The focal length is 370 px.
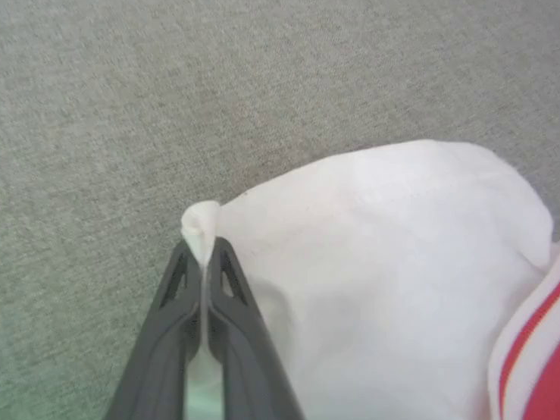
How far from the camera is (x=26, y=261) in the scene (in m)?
0.10

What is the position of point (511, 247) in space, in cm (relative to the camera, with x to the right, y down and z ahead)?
(7.9, 1.3, 14.3)

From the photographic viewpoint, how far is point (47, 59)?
0.12 m

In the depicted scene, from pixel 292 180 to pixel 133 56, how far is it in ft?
0.24

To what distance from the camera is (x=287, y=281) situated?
11.5cm

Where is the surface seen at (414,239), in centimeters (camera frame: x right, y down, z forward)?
(4.3, 1.0, 13.2)

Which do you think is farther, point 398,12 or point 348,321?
point 398,12

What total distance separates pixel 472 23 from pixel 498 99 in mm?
46

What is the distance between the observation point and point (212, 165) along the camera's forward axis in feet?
0.41

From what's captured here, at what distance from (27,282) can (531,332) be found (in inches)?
6.11

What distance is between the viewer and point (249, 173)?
4.95 inches

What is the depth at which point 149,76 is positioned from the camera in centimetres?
12.9

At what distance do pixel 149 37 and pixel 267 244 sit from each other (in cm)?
9.1

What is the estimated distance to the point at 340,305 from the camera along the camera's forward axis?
0.12 metres

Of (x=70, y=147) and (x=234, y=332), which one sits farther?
(x=70, y=147)

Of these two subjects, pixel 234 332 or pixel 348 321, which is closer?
pixel 234 332

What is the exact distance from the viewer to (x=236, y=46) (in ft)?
0.47
